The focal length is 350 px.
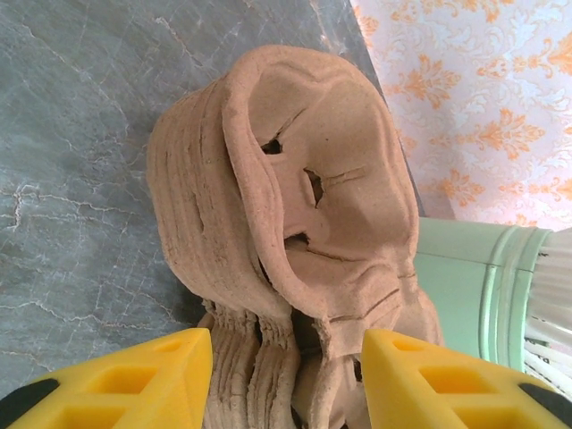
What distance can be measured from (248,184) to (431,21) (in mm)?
299

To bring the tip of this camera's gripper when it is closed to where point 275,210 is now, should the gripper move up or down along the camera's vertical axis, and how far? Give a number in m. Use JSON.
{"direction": "up", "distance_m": 0.036}

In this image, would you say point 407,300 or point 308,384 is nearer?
point 308,384

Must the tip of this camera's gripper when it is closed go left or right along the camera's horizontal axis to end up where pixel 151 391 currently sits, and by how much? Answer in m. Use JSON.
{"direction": "left", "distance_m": 0.024}

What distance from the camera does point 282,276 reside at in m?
0.112

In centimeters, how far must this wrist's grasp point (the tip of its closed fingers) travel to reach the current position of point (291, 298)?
2.2

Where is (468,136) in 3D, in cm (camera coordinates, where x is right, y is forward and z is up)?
(20.0, 37.2, 8.4)

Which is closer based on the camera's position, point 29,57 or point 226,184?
point 226,184

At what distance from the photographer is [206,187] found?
12.5 centimetres

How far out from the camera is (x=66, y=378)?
0.065m

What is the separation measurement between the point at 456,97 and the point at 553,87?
7.8 cm

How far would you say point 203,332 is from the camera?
0.286 ft

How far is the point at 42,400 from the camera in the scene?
0.190 ft

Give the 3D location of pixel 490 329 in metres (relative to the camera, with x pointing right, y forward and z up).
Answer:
(0.123, 0.206, -0.067)

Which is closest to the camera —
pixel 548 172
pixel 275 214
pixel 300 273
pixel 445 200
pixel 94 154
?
pixel 275 214

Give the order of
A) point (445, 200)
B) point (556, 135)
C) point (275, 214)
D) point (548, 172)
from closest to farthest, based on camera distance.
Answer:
1. point (275, 214)
2. point (556, 135)
3. point (548, 172)
4. point (445, 200)

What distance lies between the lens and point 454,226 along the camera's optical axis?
0.254 metres

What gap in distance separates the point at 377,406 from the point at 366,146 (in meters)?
0.124

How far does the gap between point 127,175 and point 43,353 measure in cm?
9.7

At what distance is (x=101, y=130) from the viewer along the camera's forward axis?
7.06 inches

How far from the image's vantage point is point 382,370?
0.251 ft

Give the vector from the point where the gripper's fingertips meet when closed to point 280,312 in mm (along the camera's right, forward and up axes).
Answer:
(-2, 38, -2)

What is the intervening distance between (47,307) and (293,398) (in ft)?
0.417

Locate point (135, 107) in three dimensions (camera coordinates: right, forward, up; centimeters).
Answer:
(-8.0, 19.0, 5.9)

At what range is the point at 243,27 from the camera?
235 mm

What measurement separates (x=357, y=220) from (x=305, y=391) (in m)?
0.090
